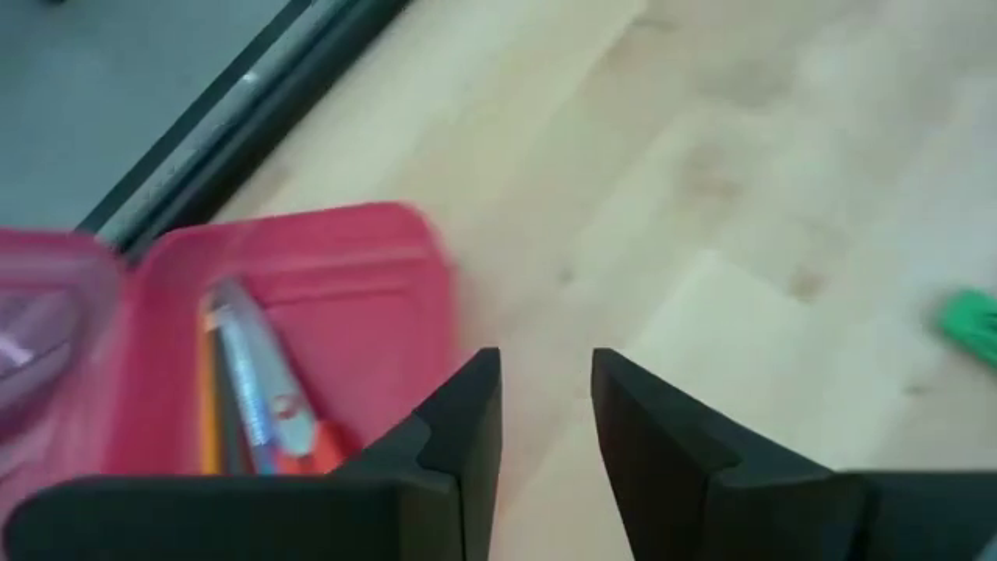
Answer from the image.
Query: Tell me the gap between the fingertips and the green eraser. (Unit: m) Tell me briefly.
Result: From the end effector fingertips to the green eraser it is 0.178 m.
